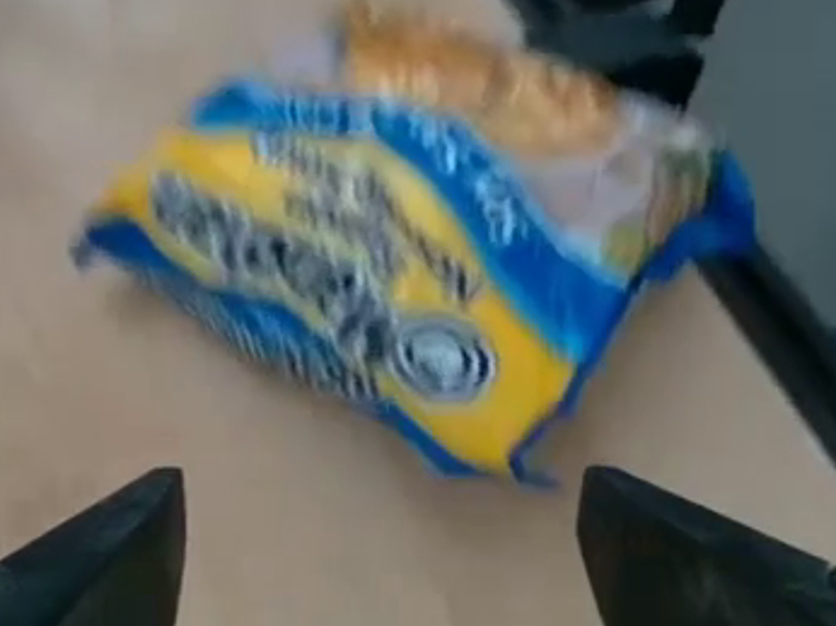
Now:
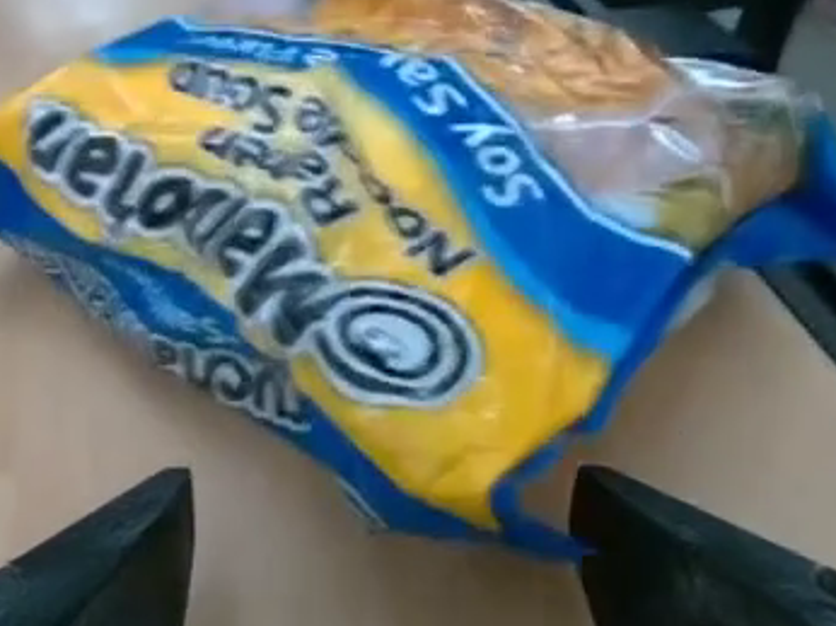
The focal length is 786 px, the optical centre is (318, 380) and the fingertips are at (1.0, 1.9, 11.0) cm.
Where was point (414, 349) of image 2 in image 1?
[453, 361]
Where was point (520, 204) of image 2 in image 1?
[513, 245]
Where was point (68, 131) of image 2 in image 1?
[186, 199]
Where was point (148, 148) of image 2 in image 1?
[245, 210]
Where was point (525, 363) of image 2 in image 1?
[523, 368]
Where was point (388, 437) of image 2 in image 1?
[441, 423]
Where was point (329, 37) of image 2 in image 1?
[363, 99]
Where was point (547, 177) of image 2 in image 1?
[530, 221]
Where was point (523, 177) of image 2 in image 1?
[514, 222]
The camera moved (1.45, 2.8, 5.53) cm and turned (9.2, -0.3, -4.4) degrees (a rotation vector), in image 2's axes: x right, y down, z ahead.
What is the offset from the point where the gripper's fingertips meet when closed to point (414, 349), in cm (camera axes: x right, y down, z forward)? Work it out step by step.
Same point in image 1: (453, 361)
Lens distortion: small
With the camera's turn undone = (453, 361) rotated by (-9.2, 0.3, 4.4) degrees = (455, 499)
Disparity in y = 499 − 349 = 150 px
Pixels from centre = 499 − 380 = 119 px
Depth = (focal length × move down − pixels from centre × move ahead) ÷ disparity = (786 × 2.8 − 119 × 5.53) ÷ 150 = (2200.8 − 658.07) ÷ 150 = 1542.73 ÷ 150 = 10.3 cm
Right of the camera = (x − centre x) × depth ÷ focal length = (414 − 318) × 10.3 ÷ 786 = 1.3 cm
Down from the camera = (y − centre y) × depth ÷ focal length = (349 − 380) × 10.3 ÷ 786 = -0.4 cm
From the fingertips = (right, down, depth) − fingertips = (1.3, -0.4, 10.3) − (1.0, 1.9, 11.0) = (0.3, -2.3, -0.7) cm
Would the fingertips close on that exact spot? no
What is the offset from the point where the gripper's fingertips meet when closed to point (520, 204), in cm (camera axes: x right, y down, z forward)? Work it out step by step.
Same point in image 1: (513, 245)
Lens distortion: small
With the camera's turn undone = (513, 245) rotated by (-9.2, 0.3, 4.4) degrees = (520, 388)
Disparity in y = 388 − 204 = 184 px
Pixels from centre = 388 − 380 = 8 px
Depth = (focal length × move down − pixels from centre × move ahead) ÷ disparity = (786 × 2.8 − 8 × 5.53) ÷ 184 = (2200.8 − 44.24) ÷ 184 = 2156.56 ÷ 184 = 11.7 cm
Right of the camera = (x − centre x) × depth ÷ focal length = (520 − 318) × 11.7 ÷ 786 = 3.0 cm
Down from the camera = (y − centre y) × depth ÷ focal length = (204 − 380) × 11.7 ÷ 786 = -2.6 cm
From the fingertips = (right, down, depth) − fingertips = (3.0, -2.6, 11.7) − (1.0, 1.9, 11.0) = (2.0, -4.5, 0.7) cm
Would the fingertips close on that exact spot? no
